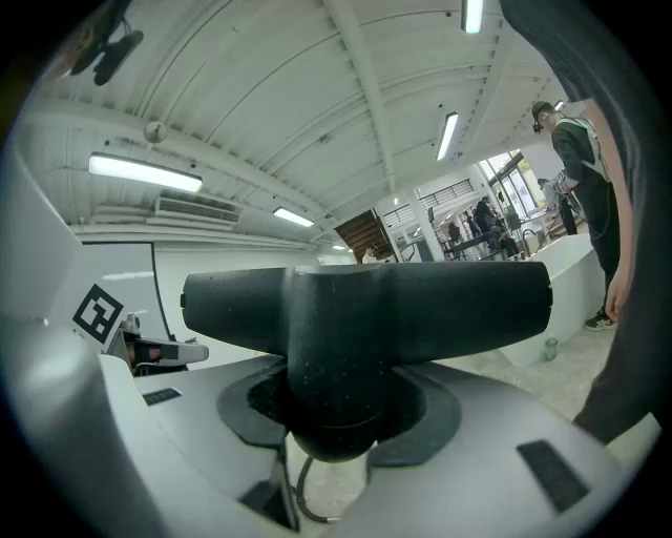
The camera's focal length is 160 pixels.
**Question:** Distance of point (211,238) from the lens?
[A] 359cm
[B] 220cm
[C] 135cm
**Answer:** B

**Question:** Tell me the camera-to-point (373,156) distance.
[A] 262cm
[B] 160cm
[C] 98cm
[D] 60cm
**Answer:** A

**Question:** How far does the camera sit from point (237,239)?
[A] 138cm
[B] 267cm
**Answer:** B

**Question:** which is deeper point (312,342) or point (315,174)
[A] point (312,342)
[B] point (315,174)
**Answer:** B

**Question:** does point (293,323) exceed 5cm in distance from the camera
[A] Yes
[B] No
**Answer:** A

